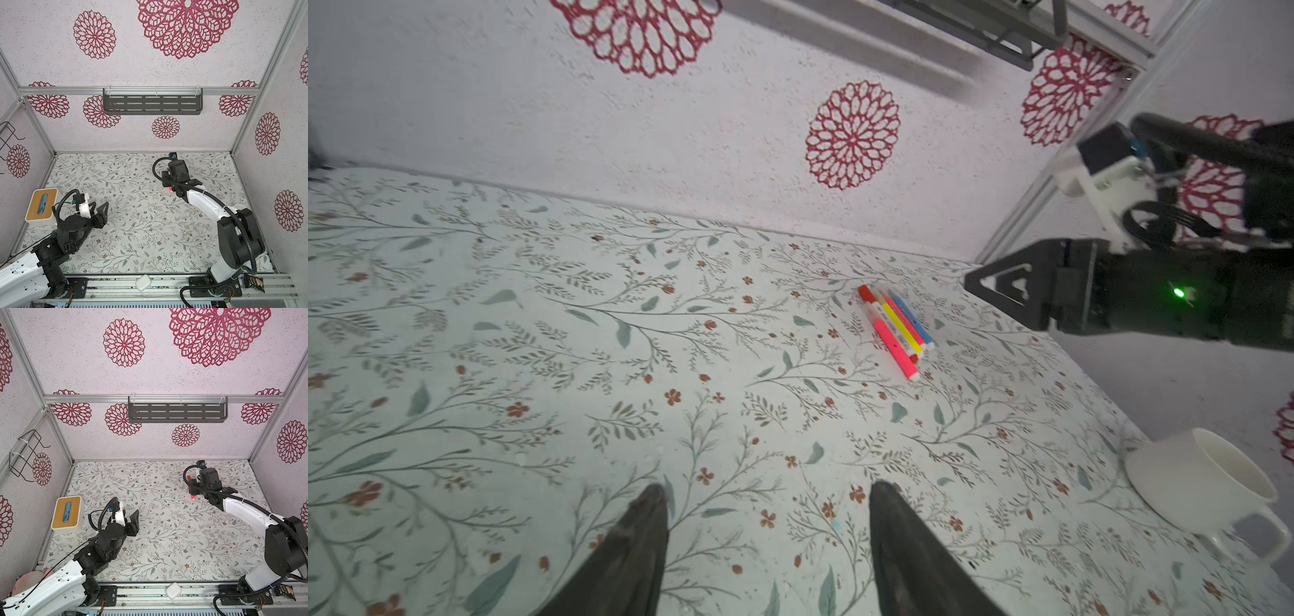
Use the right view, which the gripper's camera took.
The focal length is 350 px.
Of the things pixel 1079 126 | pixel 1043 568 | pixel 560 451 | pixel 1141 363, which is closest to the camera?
pixel 560 451

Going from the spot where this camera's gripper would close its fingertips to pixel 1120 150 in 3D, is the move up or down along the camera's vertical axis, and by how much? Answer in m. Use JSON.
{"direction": "up", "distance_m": 0.154}

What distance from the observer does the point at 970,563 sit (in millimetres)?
316

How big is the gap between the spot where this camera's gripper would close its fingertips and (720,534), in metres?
0.219

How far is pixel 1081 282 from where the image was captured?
246mm

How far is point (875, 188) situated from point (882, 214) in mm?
61

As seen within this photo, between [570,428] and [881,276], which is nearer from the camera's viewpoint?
[570,428]

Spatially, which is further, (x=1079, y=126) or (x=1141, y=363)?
(x=1079, y=126)

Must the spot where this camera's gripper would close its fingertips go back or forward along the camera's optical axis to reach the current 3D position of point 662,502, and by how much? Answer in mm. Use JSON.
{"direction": "back", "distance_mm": 17}

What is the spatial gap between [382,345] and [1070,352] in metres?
1.005

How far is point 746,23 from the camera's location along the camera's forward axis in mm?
466

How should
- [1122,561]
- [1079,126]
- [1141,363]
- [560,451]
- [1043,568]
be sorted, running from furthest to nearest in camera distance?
[1079,126] > [1141,363] > [1122,561] > [1043,568] > [560,451]

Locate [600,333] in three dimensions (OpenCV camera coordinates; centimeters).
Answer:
(-18.3, 3.0, 36.7)

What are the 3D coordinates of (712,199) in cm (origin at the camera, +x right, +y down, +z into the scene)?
(-10.7, -17.6, 61.4)

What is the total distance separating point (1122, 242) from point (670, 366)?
0.399m

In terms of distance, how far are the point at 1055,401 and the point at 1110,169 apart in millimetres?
401

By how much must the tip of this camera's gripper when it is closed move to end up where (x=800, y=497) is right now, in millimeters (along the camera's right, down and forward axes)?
(25, 112, 217)

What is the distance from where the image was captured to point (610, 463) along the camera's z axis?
28.5 centimetres

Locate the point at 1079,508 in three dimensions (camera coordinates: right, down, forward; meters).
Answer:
(0.356, 0.220, 0.399)

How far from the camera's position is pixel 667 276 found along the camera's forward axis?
0.462 m

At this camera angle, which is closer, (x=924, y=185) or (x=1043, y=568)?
(x=1043, y=568)

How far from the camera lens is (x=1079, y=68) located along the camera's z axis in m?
0.593

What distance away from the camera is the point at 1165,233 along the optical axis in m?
0.241

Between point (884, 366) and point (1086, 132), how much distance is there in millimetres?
621

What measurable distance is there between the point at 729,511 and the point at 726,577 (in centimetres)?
4.2

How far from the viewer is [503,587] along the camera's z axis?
8.55 inches

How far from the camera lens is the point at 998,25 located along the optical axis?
429 millimetres
